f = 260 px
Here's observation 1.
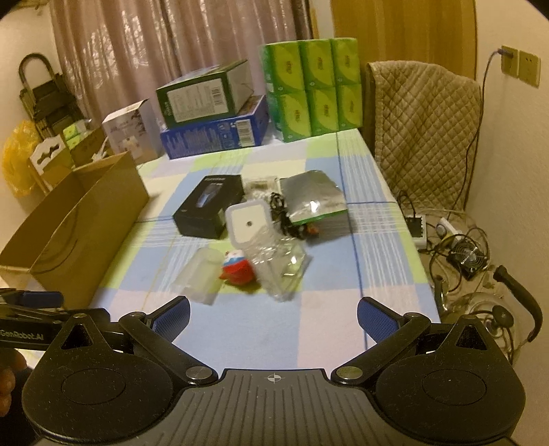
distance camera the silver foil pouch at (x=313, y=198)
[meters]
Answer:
About 0.357 m
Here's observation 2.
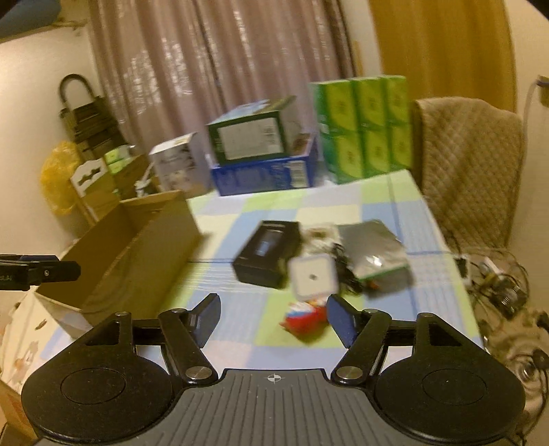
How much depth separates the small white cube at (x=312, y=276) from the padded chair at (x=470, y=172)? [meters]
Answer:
About 0.252 m
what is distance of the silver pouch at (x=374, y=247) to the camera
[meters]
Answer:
About 0.356 m
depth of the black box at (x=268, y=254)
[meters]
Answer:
About 0.422 m
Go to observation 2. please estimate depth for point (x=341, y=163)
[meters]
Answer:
About 0.613 m
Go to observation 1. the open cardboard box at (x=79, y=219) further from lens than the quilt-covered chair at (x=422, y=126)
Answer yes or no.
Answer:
No
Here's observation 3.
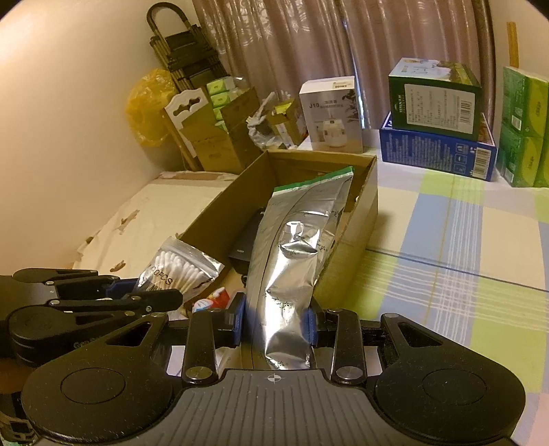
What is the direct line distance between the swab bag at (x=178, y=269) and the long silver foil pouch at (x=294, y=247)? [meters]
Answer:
About 0.129 m
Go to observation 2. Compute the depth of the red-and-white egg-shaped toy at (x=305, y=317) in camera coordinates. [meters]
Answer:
About 0.307 m
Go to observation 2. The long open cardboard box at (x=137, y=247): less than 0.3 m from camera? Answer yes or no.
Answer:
No
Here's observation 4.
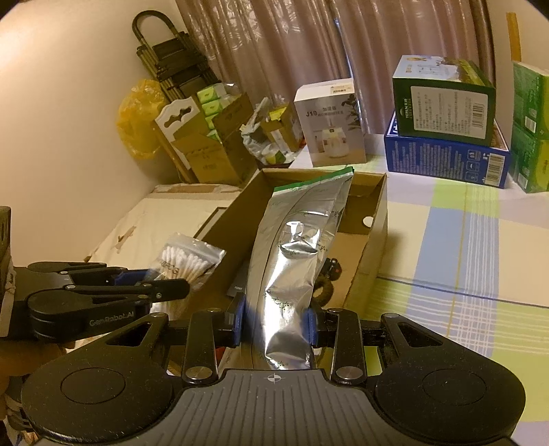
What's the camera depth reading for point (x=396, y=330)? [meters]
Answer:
About 0.075 m
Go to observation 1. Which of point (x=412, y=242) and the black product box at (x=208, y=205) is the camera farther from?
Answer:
The black product box at (x=208, y=205)
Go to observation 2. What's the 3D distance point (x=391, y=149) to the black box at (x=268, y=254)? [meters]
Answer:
About 0.454 m
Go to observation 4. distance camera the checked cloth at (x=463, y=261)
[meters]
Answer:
About 0.325 m
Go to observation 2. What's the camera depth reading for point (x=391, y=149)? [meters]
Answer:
About 0.605 m
